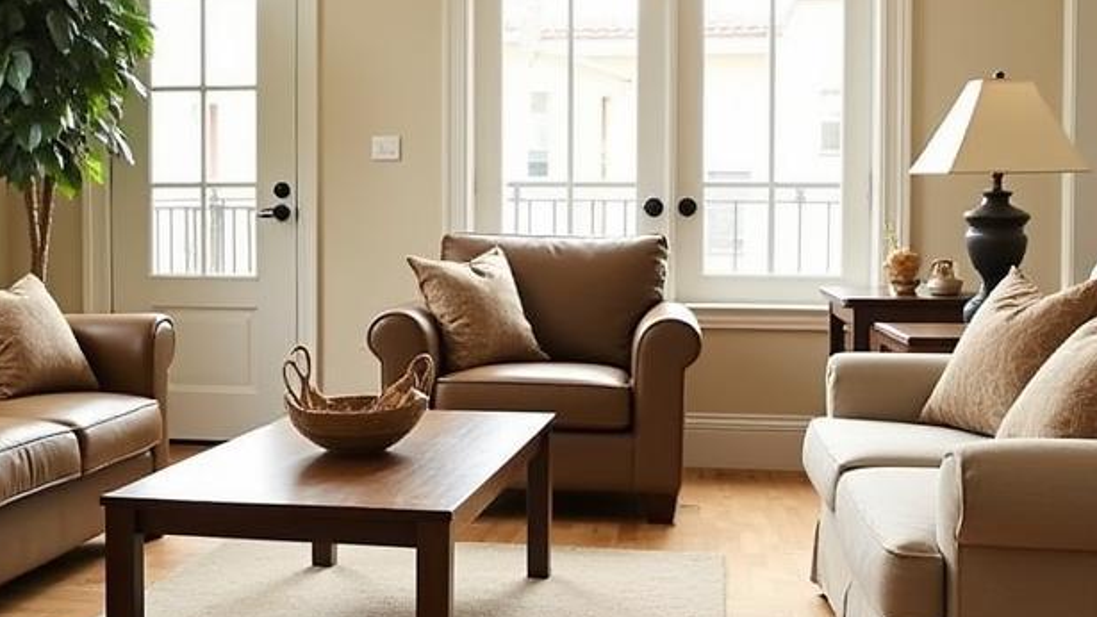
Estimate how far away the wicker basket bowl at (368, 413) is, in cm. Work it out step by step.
Edge pixels: (284, 401), (430, 401)
Physical span ≈ 32.3 cm
Span in pixels = 430 - 284 = 146 px
Focal length ≈ 1810 px
Depth = focal length · physical span / span in pixels = 1810 · 32.3 / 146 = 400.4 cm
